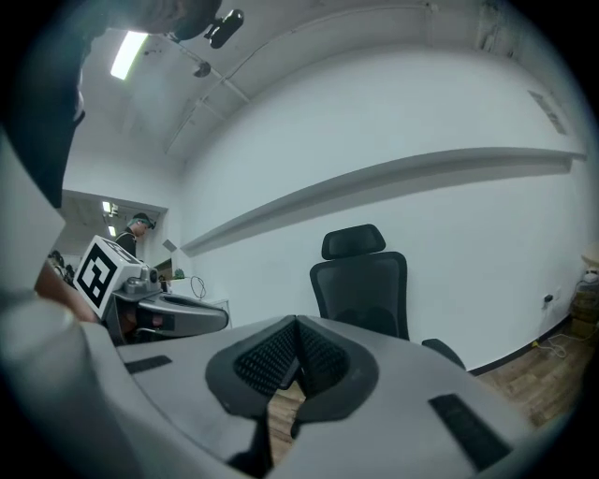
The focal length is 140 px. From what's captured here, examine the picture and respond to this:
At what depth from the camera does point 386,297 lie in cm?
61.2

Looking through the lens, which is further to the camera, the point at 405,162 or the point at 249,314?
the point at 249,314

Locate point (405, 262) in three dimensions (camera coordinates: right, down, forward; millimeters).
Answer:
(531, 105, 612)

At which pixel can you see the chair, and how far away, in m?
(362, 282), 0.687 m

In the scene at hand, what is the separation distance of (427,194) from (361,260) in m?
0.557

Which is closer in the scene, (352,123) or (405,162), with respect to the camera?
(405,162)

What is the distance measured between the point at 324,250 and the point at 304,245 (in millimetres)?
194

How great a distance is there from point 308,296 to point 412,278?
634 millimetres

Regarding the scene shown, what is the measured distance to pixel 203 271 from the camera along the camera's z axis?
1.512 meters

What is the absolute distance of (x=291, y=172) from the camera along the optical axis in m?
0.864

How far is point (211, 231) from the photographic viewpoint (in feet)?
4.169

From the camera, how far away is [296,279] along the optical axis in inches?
37.54

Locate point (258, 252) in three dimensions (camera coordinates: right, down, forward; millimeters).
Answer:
(-338, 86, 1127)

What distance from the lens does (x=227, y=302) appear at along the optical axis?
1.255 meters

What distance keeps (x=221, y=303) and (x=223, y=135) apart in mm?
1927

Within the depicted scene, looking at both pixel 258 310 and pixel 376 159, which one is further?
pixel 258 310

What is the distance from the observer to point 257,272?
3.651 ft

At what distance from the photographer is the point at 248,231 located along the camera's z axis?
120.1 cm
